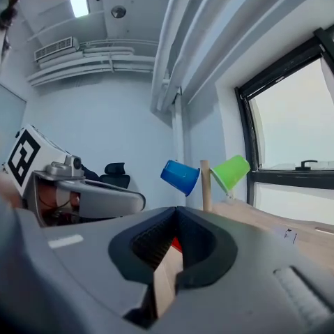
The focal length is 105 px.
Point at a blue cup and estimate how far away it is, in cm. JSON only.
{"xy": [180, 176], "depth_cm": 22.1}
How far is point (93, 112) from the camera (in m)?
1.503
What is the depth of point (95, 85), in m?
1.525
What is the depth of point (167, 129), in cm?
188.0
